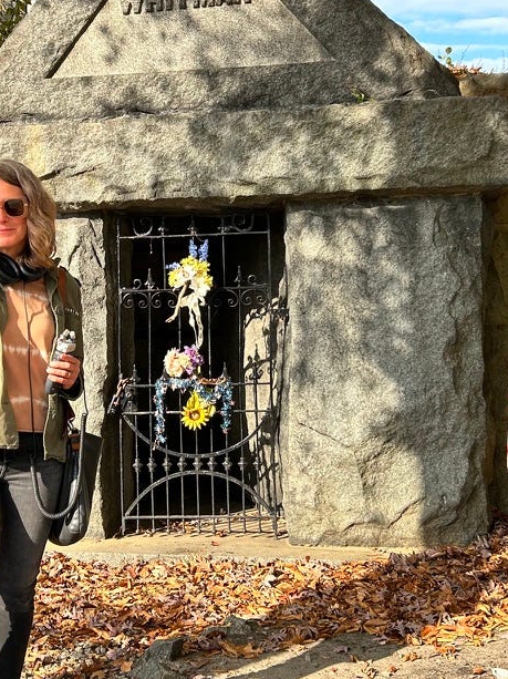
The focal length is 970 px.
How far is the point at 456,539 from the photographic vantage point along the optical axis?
216 inches

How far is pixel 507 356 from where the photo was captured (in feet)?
19.6

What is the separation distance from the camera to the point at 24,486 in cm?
303

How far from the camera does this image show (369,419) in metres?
5.44

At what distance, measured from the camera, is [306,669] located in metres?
4.00

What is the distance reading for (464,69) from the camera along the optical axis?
8.28 m

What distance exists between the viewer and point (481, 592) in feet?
15.6

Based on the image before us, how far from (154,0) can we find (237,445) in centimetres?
271

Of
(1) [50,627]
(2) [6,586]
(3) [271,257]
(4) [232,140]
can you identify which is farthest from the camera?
(3) [271,257]

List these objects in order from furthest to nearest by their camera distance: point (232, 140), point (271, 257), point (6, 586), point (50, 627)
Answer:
point (271, 257)
point (232, 140)
point (50, 627)
point (6, 586)

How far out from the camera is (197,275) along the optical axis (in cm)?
598

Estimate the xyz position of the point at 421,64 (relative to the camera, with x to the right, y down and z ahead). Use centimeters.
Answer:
(94, -155, 548)

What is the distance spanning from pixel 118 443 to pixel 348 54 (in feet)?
8.85

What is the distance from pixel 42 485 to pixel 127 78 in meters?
3.37

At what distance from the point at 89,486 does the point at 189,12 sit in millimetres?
3602

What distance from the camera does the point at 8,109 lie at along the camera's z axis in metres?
5.83

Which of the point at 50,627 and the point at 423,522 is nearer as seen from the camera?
the point at 50,627

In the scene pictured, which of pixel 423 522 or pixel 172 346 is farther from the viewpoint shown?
pixel 172 346

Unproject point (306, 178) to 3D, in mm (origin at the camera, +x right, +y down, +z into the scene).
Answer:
(285, -884, 5336)

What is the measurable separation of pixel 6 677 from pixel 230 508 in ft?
12.6

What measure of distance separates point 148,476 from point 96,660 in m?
2.70

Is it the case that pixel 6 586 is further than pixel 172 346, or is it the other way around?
pixel 172 346

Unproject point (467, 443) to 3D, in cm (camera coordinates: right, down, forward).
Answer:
(117, 57, 542)
